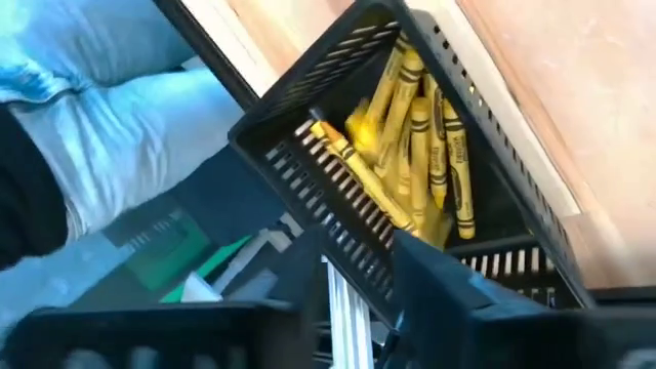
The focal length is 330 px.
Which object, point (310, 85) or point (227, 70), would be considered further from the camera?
point (227, 70)

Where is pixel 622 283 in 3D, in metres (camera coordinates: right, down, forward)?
(0.150, 0.051, 0.171)

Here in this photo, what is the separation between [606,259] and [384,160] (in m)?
0.124

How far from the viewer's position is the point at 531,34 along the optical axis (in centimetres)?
12.8

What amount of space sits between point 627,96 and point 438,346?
125 millimetres

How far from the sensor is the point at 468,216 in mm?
181

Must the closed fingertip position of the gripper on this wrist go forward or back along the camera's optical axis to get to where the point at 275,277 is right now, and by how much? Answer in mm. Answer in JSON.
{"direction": "back", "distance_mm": 39}

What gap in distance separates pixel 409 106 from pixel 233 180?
2.651ft

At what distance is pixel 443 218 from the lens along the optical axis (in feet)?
0.639

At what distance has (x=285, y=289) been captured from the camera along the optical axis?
0.065m

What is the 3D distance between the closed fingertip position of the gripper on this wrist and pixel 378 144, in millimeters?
78

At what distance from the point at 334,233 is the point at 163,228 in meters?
1.350

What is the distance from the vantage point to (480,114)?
0.353 feet

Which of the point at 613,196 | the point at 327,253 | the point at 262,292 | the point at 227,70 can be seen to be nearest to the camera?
the point at 262,292

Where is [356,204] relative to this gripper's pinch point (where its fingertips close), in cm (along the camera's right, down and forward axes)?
(0.3, -0.6, 9.4)

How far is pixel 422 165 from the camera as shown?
0.568 ft

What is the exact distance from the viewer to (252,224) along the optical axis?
38.83 inches

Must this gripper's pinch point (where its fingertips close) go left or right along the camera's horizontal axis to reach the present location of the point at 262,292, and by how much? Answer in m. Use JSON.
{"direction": "left", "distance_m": 0.024}

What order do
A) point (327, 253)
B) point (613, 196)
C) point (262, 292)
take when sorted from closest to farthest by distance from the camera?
point (262, 292) → point (613, 196) → point (327, 253)

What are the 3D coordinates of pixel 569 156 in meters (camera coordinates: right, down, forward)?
(0.106, -0.013, 0.148)

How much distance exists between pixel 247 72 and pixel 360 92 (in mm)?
83

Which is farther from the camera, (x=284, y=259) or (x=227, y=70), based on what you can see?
(x=227, y=70)

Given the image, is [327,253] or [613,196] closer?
[613,196]

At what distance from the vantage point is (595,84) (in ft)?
0.419

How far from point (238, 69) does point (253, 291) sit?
0.616 ft

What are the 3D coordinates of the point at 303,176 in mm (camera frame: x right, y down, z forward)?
(-17, -4, 189)

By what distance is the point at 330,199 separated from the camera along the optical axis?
19.6cm
